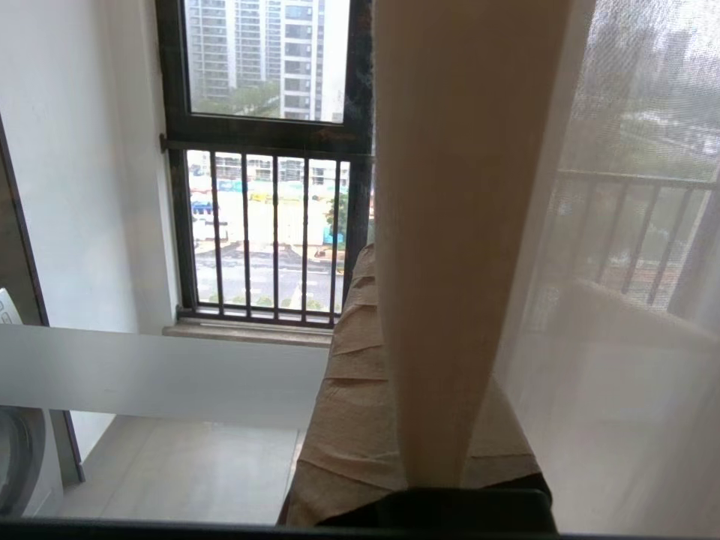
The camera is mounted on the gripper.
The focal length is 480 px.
**Question:** Looking at this photo, what's the depth of the point at column 204, row 149?
**Answer:** The point at column 204, row 149 sits about 1.83 m away.

**Question:** which of the point at column 254, row 211 and the point at column 7, row 64 does the camera see from farther away
**Answer:** The point at column 254, row 211, by depth.

**Question:** please estimate depth for the point at column 24, row 510
**Answer:** The point at column 24, row 510 sits about 1.30 m away.

**Question:** depth check: the point at column 153, row 178 vs the point at column 82, row 229, which is farther
**Answer:** I'd go with the point at column 153, row 178.

**Question:** What is the distance between the camera and the point at column 322, row 23?
**Answer:** Somewhere near 1.70 m.

